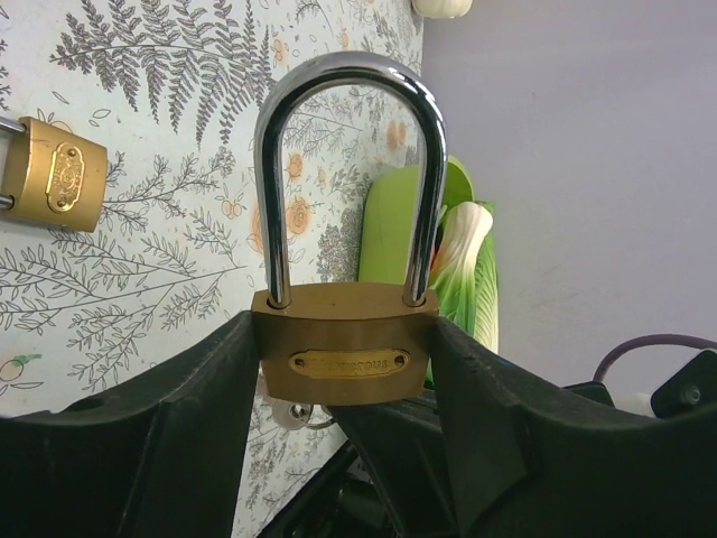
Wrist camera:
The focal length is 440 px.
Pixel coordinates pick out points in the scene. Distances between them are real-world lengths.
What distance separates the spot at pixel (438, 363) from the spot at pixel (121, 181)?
163 mm
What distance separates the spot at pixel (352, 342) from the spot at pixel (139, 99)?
160 mm
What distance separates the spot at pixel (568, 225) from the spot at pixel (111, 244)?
584 mm
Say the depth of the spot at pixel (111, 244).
199 mm
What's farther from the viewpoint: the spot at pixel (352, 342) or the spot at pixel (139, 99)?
the spot at pixel (139, 99)
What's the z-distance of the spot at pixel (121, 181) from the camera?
200 mm
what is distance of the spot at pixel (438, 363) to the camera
137 mm
